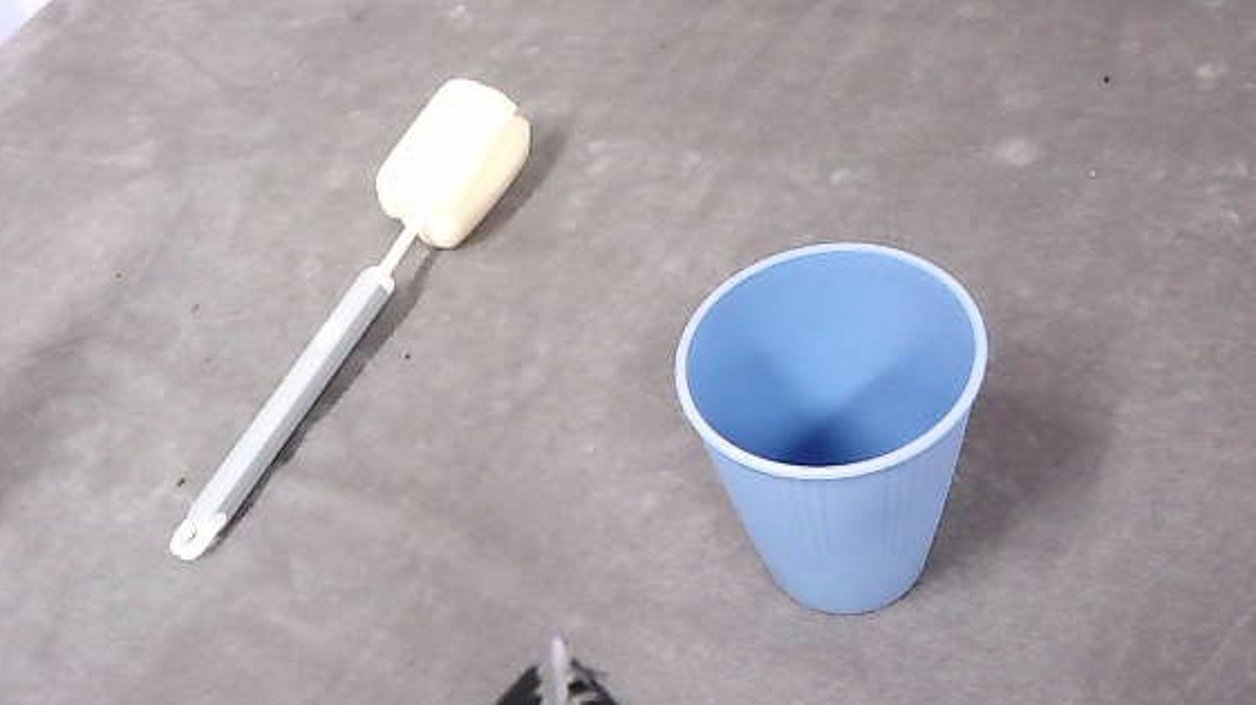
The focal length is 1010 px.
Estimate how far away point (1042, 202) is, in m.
0.424
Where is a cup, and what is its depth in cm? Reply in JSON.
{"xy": [836, 412], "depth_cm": 34.2}
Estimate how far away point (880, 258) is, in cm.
28.5
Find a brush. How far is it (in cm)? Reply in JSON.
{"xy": [327, 345], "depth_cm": 48.7}
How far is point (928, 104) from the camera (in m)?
0.476
